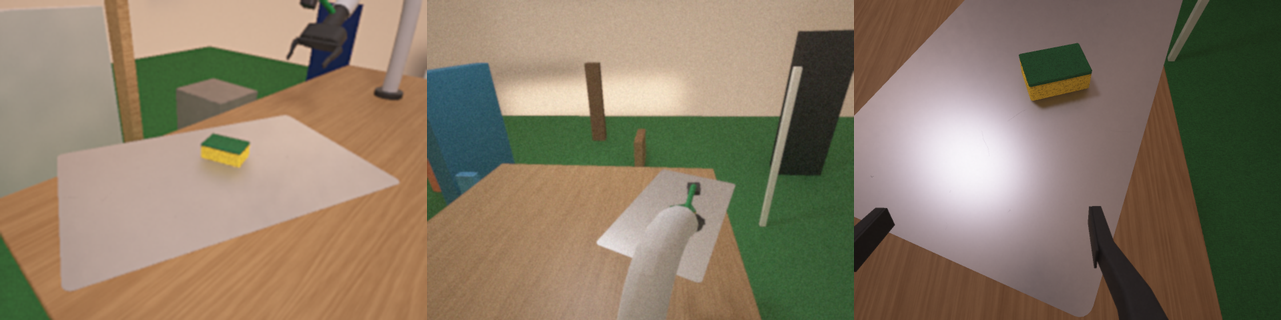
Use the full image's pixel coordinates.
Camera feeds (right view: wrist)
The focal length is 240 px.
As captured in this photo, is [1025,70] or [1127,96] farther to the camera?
[1127,96]

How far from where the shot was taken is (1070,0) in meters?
0.452

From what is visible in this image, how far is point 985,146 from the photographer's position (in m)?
0.313

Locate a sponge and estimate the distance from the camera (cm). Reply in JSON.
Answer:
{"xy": [1055, 70], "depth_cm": 32.8}

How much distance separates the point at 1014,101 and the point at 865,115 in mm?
198

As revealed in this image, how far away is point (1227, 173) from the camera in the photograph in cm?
131.0

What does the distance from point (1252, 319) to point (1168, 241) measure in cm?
116.6

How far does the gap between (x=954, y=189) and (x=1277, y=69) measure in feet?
7.303

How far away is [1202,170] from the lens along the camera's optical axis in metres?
1.307

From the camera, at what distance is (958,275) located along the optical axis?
0.249m

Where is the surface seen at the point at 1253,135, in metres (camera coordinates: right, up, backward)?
(1.115, 0.146, -1.424)

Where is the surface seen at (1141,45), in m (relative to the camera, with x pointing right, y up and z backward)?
(0.127, 0.197, -0.410)

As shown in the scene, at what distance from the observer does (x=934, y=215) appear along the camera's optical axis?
0.897 feet

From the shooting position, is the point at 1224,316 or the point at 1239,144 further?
the point at 1239,144

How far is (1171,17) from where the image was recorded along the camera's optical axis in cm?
44.6

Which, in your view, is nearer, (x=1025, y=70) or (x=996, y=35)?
(x=1025, y=70)

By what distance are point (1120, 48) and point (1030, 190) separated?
287 millimetres

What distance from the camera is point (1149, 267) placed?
26.2 cm
